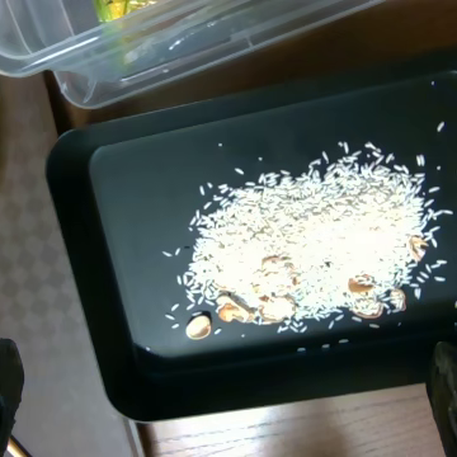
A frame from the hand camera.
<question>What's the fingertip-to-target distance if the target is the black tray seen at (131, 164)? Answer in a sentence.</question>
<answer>From the end effector fingertips to the black tray seen at (131, 164) it is 19.9 cm.</answer>
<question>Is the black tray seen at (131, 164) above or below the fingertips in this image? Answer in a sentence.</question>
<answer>In the image, the black tray seen at (131, 164) is above the fingertips.</answer>
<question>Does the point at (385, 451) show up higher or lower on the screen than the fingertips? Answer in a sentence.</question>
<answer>The point at (385, 451) is lower in the shot.</answer>
